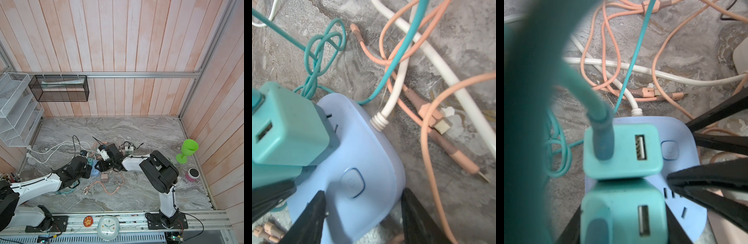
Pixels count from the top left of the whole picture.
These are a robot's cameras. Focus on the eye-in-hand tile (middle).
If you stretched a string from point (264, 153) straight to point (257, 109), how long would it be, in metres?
About 0.025 metres.
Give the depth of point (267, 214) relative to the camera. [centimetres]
Close to 16.3 centimetres.
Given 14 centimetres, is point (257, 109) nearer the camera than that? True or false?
True
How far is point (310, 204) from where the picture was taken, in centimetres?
That's 7.5 centimetres.
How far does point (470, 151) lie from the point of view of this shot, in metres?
It's roughly 0.094 metres from the lens.
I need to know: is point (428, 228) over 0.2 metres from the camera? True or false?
False
